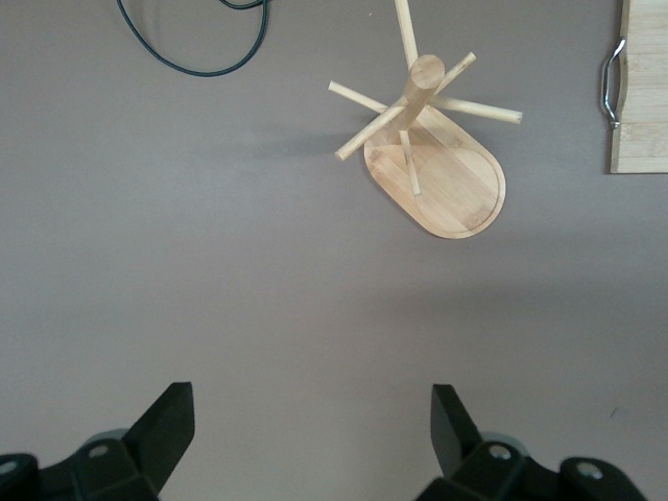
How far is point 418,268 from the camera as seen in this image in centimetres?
59.8

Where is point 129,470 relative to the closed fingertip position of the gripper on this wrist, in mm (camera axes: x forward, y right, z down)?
(-63, -42, -8)

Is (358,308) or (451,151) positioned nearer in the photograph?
(451,151)

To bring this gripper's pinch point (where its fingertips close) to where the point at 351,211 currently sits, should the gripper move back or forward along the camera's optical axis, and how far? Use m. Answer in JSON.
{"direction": "forward", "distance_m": 0.428}

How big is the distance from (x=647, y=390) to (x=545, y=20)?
0.561 m

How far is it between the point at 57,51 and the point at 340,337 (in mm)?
589

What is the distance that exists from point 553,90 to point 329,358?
50.4cm

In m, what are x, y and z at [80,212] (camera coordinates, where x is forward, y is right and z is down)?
(0.609, -0.389, -0.065)

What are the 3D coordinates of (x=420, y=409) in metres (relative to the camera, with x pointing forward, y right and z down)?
(0.624, 0.128, 0.239)

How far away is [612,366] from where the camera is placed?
60.4 centimetres

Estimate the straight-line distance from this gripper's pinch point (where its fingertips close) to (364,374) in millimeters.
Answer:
475

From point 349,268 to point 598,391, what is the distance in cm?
42.3

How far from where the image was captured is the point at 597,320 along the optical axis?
0.596 metres

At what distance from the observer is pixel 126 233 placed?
0.610m

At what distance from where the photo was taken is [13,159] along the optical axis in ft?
1.980

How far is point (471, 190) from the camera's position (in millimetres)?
571

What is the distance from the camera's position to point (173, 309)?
0.621m

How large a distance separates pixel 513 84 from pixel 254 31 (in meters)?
0.372

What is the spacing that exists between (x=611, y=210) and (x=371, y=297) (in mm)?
368

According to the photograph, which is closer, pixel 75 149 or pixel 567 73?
pixel 567 73

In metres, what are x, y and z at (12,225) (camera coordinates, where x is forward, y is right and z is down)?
(0.615, -0.499, -0.045)

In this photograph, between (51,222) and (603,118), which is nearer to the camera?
(603,118)

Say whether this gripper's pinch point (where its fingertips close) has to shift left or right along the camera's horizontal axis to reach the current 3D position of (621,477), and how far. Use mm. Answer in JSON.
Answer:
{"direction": "right", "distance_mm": 78}

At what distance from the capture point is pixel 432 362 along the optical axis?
61.4 centimetres

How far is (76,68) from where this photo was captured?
584 mm
